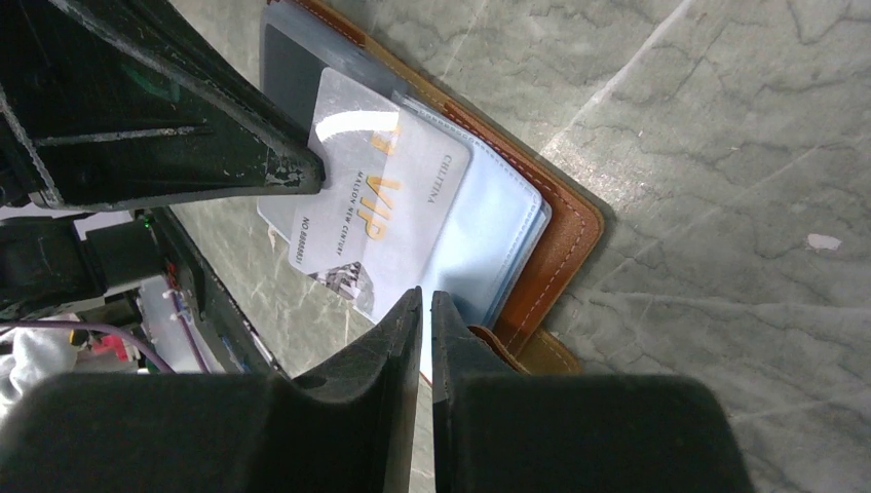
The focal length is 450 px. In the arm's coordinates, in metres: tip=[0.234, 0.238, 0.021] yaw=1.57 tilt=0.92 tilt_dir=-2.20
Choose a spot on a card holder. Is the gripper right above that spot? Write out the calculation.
Card holder: at (518, 338)
Spot straight below the gripper: (451, 289)
Gap right in the picture ≈ 0.033 m
Gap up in the picture ≈ -0.002 m
Picture right, in the arm's axes = (cos(yaw), sin(yaw)) = (cos(1.57), sin(1.57)) = (0.001, 1.000)
Picture up, in the arm's axes = (-sin(yaw), cos(yaw)) = (-1.000, 0.001)
Move = gap right × picture right + gap up × picture up = 0.033 × (0.001, 1.000) + (-0.002) × (-1.000, 0.001) = (0.002, 0.033) m
Goal = tip + move = (0.234, 0.238) + (0.002, 0.033) = (0.236, 0.271) m
Length of the move = √(0.002² + 0.033²) = 0.033 m
Lined up (within 0.02 m)? 0.033 ≥ 0.02, so no
